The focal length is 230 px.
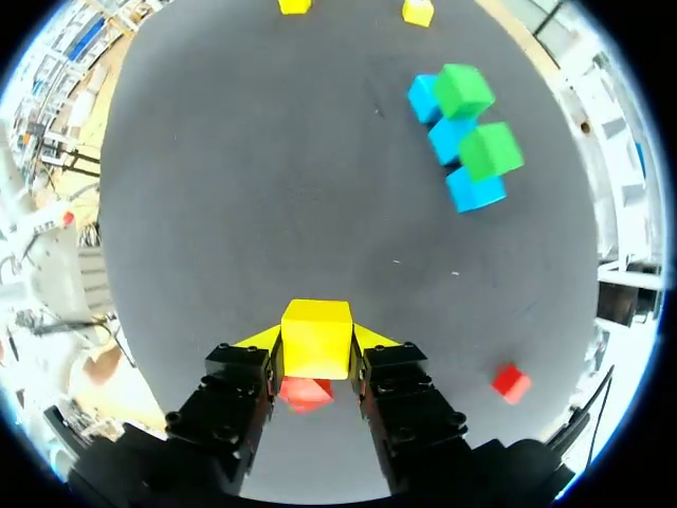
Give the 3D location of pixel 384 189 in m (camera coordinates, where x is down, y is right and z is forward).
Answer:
(-0.041, 0.043, 0.153)

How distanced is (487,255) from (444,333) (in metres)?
0.07

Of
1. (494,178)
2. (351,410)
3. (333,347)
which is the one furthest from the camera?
(351,410)

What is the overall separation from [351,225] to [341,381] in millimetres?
124

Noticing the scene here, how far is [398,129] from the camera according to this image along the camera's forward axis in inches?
5.95

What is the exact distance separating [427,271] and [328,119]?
139mm

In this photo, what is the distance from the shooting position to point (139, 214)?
166mm

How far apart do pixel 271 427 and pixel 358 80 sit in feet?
1.08

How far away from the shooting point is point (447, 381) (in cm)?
15.3

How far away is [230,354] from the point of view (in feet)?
0.23

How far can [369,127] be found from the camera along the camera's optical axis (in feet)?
0.50

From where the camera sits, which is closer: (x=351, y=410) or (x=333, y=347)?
(x=333, y=347)

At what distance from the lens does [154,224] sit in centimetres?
16.5

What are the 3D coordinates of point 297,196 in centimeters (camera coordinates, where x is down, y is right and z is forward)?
(-3.6, -1.9, 15.7)

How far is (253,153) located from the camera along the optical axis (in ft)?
0.52

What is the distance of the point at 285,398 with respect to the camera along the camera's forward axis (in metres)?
0.13

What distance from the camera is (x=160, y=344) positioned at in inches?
6.59

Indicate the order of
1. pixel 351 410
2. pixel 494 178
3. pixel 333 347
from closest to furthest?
pixel 333 347, pixel 494 178, pixel 351 410

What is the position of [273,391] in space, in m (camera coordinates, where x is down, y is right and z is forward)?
(0.059, -0.021, 0.076)

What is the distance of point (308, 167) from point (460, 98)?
0.12m

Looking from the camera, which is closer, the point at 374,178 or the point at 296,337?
the point at 296,337

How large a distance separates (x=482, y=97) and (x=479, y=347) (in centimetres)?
19.9

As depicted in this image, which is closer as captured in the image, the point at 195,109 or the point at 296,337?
the point at 296,337
